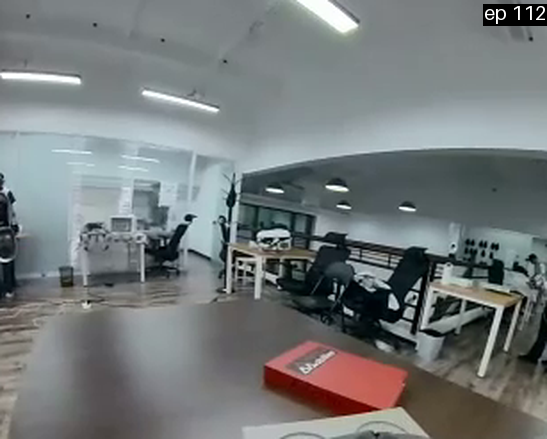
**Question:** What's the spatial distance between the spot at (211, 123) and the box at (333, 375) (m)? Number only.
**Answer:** 5.53

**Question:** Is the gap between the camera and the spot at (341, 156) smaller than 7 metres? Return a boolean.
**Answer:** true

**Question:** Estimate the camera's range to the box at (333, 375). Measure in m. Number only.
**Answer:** 0.42

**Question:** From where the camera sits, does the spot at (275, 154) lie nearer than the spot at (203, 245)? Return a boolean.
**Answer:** true

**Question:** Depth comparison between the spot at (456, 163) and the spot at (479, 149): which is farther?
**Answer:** spot at (456, 163)

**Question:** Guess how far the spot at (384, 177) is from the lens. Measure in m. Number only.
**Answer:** 5.00

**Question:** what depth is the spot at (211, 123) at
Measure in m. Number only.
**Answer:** 5.40

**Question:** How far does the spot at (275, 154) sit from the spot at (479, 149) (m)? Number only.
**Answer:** 3.42

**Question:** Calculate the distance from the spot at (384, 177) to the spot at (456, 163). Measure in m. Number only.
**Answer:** 1.39

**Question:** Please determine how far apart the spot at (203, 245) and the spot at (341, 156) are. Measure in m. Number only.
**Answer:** 3.78

